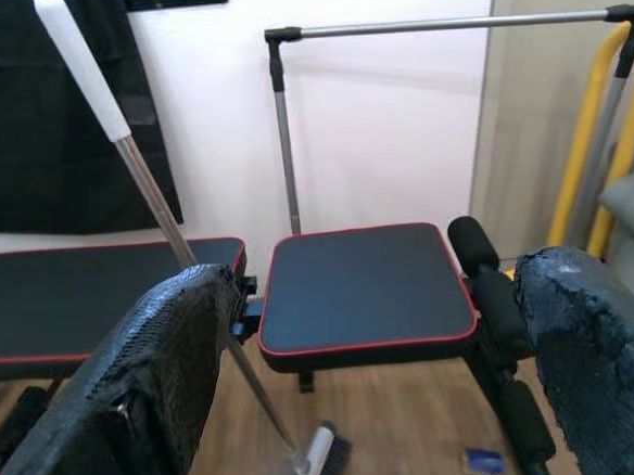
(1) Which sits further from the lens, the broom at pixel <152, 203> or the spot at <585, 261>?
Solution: It would be the broom at pixel <152, 203>.
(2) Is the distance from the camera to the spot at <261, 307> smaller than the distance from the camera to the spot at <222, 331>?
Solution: Nope.
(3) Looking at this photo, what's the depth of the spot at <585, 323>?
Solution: Approximately 73 mm.
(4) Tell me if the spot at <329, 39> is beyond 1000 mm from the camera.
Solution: Nope.
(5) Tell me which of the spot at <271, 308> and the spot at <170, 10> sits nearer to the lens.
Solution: Closer: the spot at <271, 308>
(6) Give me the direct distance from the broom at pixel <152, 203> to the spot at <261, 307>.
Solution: My estimate is 261 mm.
